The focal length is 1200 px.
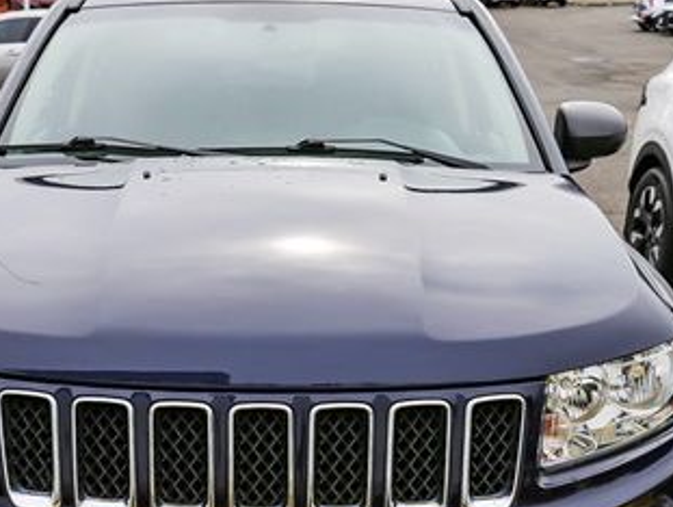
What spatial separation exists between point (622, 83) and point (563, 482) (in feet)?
69.5

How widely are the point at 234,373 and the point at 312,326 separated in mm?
189

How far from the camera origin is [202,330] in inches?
89.5

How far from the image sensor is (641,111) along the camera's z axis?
7.27 meters

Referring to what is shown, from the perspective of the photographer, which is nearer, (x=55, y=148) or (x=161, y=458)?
(x=161, y=458)

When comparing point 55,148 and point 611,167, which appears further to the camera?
point 611,167

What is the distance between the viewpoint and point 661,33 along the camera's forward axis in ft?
120

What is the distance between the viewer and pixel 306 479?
7.20 feet

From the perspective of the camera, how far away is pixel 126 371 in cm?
220

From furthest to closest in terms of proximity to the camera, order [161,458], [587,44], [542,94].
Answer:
1. [587,44]
2. [542,94]
3. [161,458]

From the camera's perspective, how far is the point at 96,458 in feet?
7.27

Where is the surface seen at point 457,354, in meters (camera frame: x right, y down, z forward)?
(0.23, 0.19, 2.27)

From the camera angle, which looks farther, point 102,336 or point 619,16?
point 619,16

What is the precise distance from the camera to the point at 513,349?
91.2 inches

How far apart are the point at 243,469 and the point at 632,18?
42849 millimetres

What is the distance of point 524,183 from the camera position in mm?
3277

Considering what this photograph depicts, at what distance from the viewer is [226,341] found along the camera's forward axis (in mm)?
2252

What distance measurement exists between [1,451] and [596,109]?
2459 mm

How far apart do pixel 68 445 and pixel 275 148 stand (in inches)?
56.0

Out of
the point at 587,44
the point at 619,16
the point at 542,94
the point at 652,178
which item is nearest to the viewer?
the point at 652,178

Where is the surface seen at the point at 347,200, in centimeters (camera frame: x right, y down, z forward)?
(3, -13, 294)

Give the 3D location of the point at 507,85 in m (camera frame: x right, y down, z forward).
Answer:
(0.53, -0.51, 3.80)

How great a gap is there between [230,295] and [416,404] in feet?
1.45
